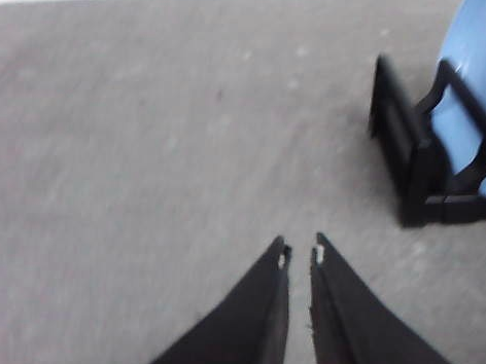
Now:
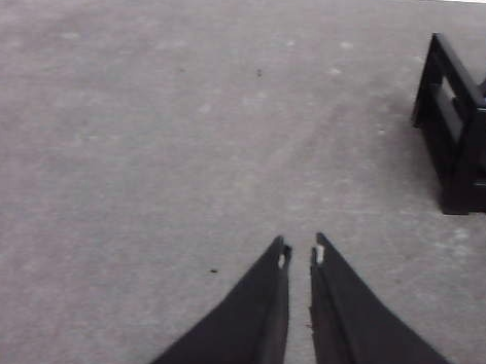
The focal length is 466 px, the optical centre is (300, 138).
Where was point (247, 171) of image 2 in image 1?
[219, 208]
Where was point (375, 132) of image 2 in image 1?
[335, 149]
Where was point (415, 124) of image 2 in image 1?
[372, 136]
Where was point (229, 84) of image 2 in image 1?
[191, 112]
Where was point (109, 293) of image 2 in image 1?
[105, 356]
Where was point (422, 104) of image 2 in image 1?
[376, 120]
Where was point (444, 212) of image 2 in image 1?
[403, 226]
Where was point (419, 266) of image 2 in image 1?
[383, 287]
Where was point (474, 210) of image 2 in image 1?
[430, 220]
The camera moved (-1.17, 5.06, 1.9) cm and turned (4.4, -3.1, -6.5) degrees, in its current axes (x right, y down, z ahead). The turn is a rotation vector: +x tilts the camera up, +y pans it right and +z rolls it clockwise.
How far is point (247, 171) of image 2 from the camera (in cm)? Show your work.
Match in image 1: (219, 208)
Lens distortion: small
With the camera's turn undone = (219, 208) rotated by (-4.4, 3.1, 6.5) degrees = (234, 236)
Parallax in y = 236 - 171 = 65 px
Pixels from centre = 236 - 138 = 98 px
Depth = (focal length * move down - pixels from centre * move ahead) / parallax = (466 * 5.06 - 98 * 1.9) / 65 = (2357.96 - 186.2) / 65 = 2171.76 / 65 = 33.4 cm
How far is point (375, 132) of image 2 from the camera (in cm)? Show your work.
Match in image 1: (335, 149)
Lens distortion: small
With the camera's turn undone = (335, 149) rotated by (-4.4, 3.1, 6.5) degrees = (357, 190)
Parallax in y = 190 - 132 = 58 px
Pixels from centre = 190 - 138 = 52 px
Depth = (focal length * move down - pixels from centre * move ahead) / parallax = (466 * 5.06 - 52 * 1.9) / 58 = (2357.96 - 98.8) / 58 = 2259.16 / 58 = 39.0 cm
